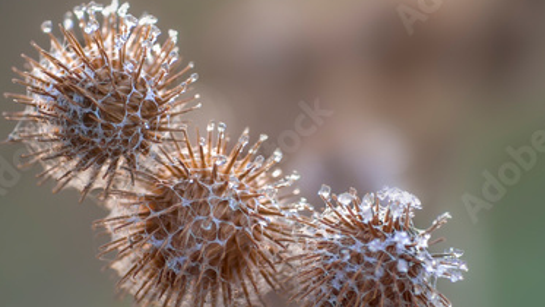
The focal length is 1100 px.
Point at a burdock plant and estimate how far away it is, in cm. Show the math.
Pixel: (100, 97)
Endpoints: (43, 179), (154, 18)
Apparent span = sqrt((154 - 43)**2 + (179 - 18)**2) = 196 px
Real span ~ 2.4 cm
Depth = focal length * real span / apparent span = 1100 * 2.4 / 196 = 13.5 cm
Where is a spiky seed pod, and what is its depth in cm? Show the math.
Pixel: (203, 230)
Endpoints: (138, 303), (276, 151)
Apparent span = sqrt((276 - 138)**2 + (303 - 151)**2) = 205 px
Real span ~ 2.5 cm
Depth = focal length * real span / apparent span = 1100 * 2.5 / 205 = 13.4 cm
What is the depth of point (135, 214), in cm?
13.6
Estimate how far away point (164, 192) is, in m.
0.135
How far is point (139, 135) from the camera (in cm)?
13.2
